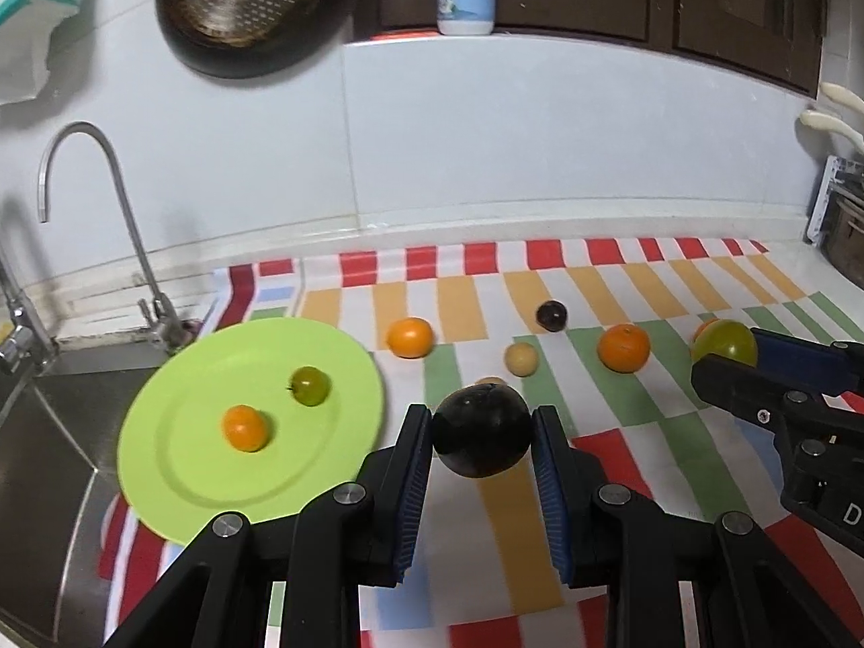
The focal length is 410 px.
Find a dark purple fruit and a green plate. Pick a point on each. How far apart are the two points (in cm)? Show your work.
Dark purple fruit: at (480, 430), depth ≈ 11.2 cm
Green plate: at (181, 472), depth ≈ 21.9 cm
Difference across the image ≈ 22.6 cm
Depth difference = 21.9 − 11.2 = 10.7 cm
Distance = √(difference across the image² + depth difference²) = √(22.6² + 10.7²) = 25.0 cm
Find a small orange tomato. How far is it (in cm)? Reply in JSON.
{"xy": [244, 427], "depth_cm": 23.3}
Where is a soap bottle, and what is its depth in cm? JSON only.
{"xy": [453, 5], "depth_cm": 32.9}
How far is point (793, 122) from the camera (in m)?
0.446
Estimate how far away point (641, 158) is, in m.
0.453
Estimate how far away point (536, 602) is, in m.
0.175
